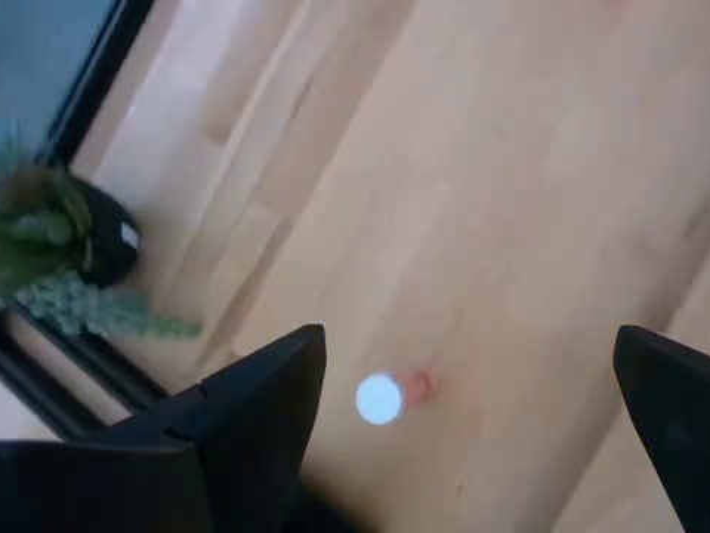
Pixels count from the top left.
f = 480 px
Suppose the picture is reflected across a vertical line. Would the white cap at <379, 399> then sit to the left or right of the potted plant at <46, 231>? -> Left.
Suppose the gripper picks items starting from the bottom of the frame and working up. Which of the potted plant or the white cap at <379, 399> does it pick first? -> The white cap.
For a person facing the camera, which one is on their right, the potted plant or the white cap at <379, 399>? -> The potted plant.
